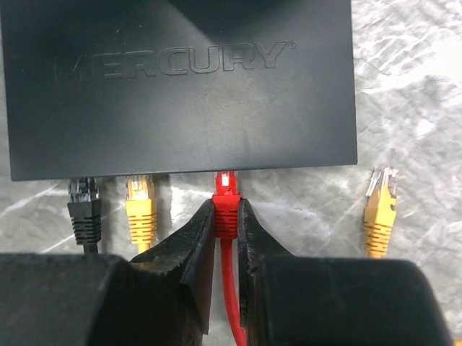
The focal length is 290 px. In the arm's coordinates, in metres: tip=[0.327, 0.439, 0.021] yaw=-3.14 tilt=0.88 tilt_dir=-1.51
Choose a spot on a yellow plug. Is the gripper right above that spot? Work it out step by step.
Yellow plug: at (140, 203)
Going straight down, the gripper lands at: (226, 206)
Gap right in the image ≈ -0.042 m
Gap up in the image ≈ 0.003 m
Image right, in the arm's axes = (cos(yaw), sin(yaw)) = (cos(-3.14), sin(-3.14)) = (-1.000, -0.002)
Image up, in the arm's axes = (-sin(yaw), cos(yaw)) = (0.002, -1.000)
Move = gap right × image right + gap up × image up = -0.042 × (-1.000, -0.002) + 0.003 × (0.002, -1.000) = (0.042, -0.003) m
Target = tip + move = (0.327, 0.439) + (0.042, -0.003) = (0.369, 0.436) m
Length of the move = √(0.042² + (-0.003)²) = 0.042 m
Lined up (within 0.02 m)? 0.042 ≥ 0.02, so no
